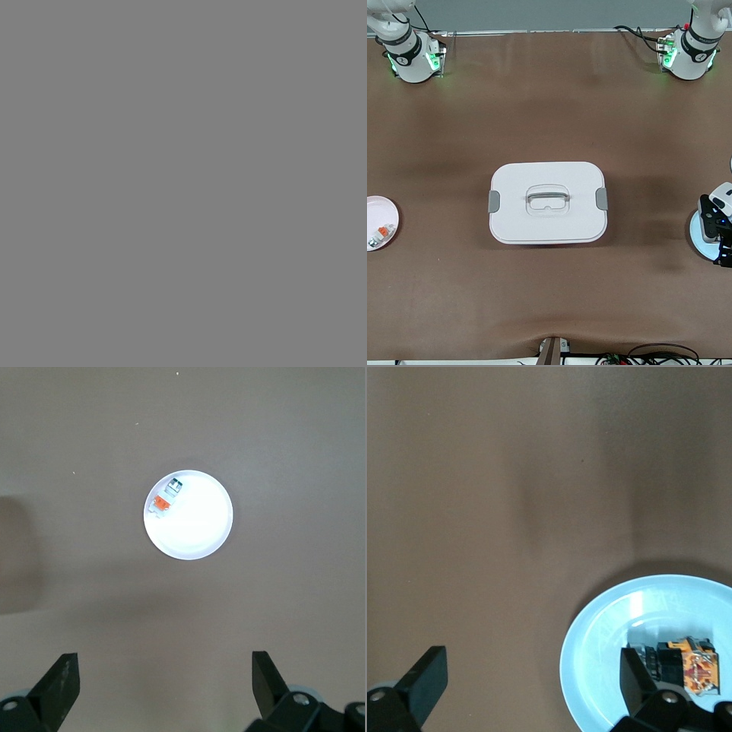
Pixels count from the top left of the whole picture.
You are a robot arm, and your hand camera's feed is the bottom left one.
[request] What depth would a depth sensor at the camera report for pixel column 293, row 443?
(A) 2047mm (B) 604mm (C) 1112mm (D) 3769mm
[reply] B
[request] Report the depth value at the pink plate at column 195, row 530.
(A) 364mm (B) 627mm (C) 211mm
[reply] B
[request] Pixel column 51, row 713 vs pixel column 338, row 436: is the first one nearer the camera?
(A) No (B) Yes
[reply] B
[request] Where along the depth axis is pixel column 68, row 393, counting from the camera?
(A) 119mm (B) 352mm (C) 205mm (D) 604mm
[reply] D
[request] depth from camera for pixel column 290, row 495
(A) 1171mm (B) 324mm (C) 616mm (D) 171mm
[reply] C
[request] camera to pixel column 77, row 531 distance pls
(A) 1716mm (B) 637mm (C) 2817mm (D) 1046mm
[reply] B
